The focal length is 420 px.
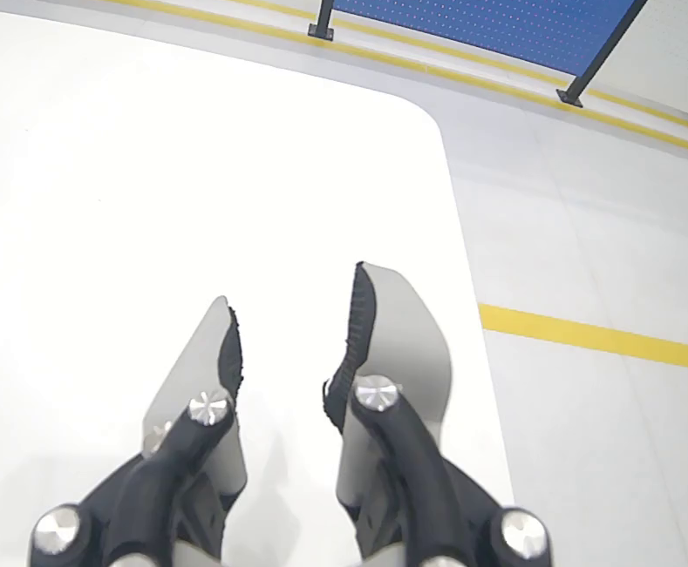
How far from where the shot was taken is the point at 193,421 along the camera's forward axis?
0.077 metres

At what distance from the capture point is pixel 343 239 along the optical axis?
30.8cm

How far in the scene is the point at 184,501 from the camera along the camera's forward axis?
0.229 ft

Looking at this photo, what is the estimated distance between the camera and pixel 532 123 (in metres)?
2.193

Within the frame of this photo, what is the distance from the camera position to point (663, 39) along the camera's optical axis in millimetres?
2291

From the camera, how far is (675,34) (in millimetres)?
2259

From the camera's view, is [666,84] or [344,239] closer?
[344,239]

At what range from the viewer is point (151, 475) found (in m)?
0.066

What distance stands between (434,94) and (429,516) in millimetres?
2302

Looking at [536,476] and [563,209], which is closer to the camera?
[536,476]

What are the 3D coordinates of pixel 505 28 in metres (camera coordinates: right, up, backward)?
(0.839, 1.327, -2.298)

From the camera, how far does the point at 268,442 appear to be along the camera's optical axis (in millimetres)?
207

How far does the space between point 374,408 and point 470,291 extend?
9.56 inches

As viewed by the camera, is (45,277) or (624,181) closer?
(45,277)

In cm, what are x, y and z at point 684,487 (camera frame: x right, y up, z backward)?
(90.9, -54.2, -113.1)

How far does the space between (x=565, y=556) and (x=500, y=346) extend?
0.549 m

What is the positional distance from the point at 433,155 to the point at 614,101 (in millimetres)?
2815

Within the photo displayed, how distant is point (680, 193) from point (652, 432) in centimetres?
145.4

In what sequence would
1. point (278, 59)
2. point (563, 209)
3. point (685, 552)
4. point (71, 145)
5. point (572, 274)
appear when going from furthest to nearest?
1. point (278, 59)
2. point (563, 209)
3. point (572, 274)
4. point (685, 552)
5. point (71, 145)

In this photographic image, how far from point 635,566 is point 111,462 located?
1.255 meters

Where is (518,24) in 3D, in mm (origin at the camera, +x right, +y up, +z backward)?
(899, 1333, -2280)

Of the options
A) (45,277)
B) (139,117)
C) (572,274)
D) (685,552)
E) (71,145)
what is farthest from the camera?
(572,274)

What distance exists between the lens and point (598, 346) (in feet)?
4.503
